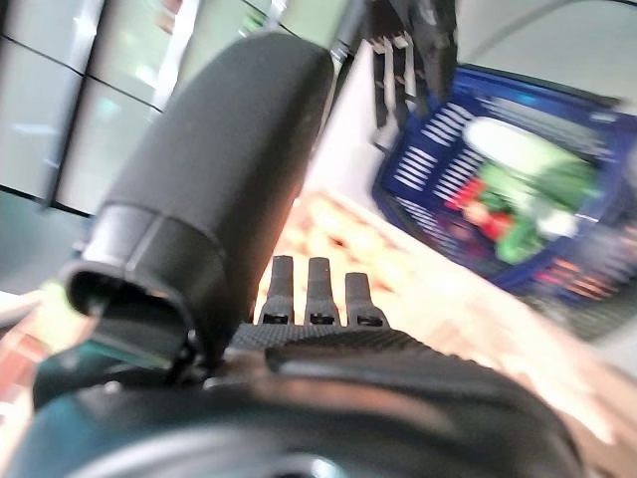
How far does point (173, 325) lie from the point of view of this shot? Roughly is fine. Reply in plain English.
Roughly 55 mm.
Please verify whether the lens is less than 40 mm from point (140, 354).
no
Estimate how far from the lens point (157, 342) is. Roughly is fine. Reply in plain English.
Close to 53 mm.
